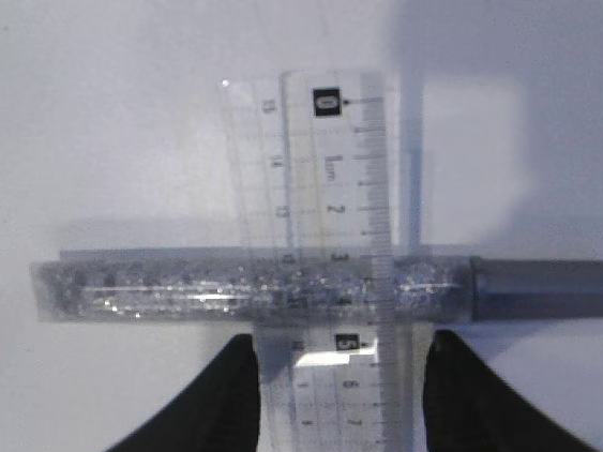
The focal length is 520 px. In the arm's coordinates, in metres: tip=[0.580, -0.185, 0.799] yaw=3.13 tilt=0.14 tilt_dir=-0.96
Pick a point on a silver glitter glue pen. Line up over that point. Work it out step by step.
Silver glitter glue pen: at (246, 289)
Spot straight below the gripper: (340, 346)
Offset right in the picture ≈ -0.021 m
Offset up in the picture ≈ 0.014 m
Picture right, in the arm's axes = (cos(yaw), sin(yaw)) = (cos(3.13), sin(3.13)) = (-1.000, 0.012)
Picture up, in the arm's axes = (-sin(yaw), cos(yaw)) = (-0.012, -1.000)
Move = offset right × picture right + offset up × picture up = -0.021 × (-1.000, 0.012) + 0.014 × (-0.012, -1.000) = (0.021, -0.014) m
New position = tip + move = (0.580, -0.185) + (0.021, -0.014) = (0.601, -0.199) m
Distance to move = √(0.021² + (-0.014)²) = 0.025 m
Lined up to begin with (within 0.02 m)? 0.025 ≥ 0.02, so no
